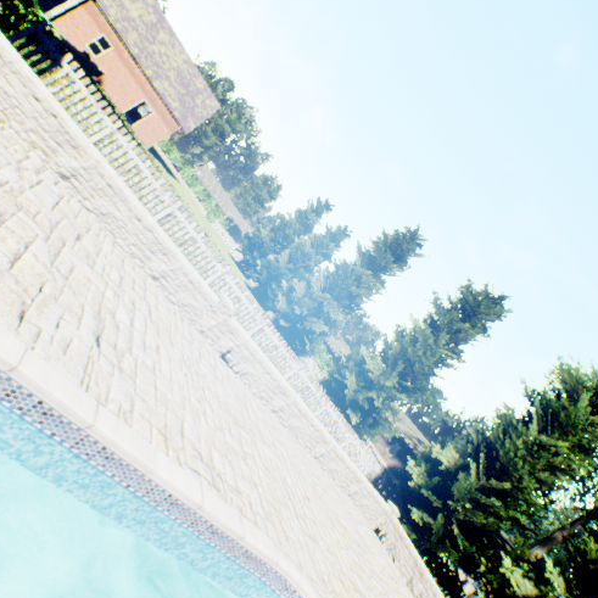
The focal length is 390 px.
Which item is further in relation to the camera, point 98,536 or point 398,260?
point 398,260

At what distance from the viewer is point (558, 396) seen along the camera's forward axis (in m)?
17.4

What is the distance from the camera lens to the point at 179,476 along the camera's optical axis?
4.54m

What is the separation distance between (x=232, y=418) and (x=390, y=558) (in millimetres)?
9867

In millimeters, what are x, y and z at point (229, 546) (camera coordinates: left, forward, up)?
(832, 5160, -3011)

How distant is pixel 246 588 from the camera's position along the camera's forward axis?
562cm

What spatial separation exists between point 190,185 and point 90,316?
76.5 meters

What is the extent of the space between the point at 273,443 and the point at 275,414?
192 centimetres

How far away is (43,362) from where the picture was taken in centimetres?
362

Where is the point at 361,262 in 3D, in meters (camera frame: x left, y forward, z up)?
(-4.92, 30.02, 2.96)

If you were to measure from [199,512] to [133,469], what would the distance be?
40.6 inches

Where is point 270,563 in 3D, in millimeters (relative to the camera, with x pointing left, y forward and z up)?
(346, 5550, -3471)

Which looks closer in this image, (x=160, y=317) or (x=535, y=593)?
(x=160, y=317)

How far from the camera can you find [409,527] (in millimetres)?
15675

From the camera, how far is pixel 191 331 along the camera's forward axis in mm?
8859

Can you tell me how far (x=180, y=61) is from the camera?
33.4 metres

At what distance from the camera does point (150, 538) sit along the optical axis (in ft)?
15.3

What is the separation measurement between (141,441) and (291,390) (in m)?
6.98

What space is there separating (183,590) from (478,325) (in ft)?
62.3

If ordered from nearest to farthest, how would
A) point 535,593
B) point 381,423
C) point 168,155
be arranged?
point 535,593, point 381,423, point 168,155

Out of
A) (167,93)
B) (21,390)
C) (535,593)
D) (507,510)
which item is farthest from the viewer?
(167,93)

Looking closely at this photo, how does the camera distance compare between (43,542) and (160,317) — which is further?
(160,317)

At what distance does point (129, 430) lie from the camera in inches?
166
